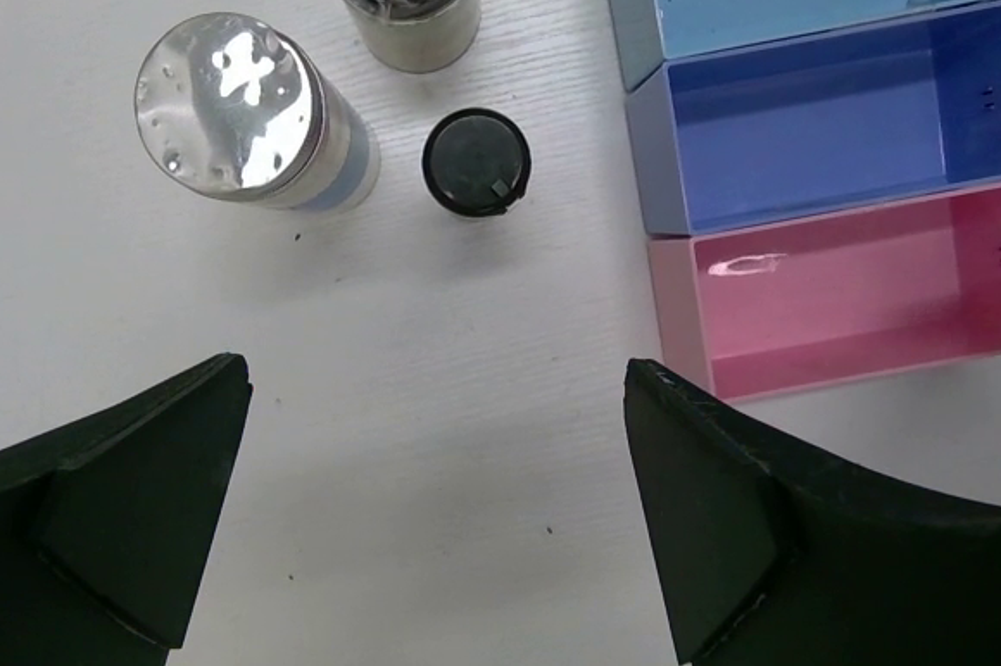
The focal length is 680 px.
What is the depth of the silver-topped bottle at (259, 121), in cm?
21.5
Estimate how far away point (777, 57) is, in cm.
30.6
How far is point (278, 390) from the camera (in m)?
0.371
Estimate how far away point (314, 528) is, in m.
0.378
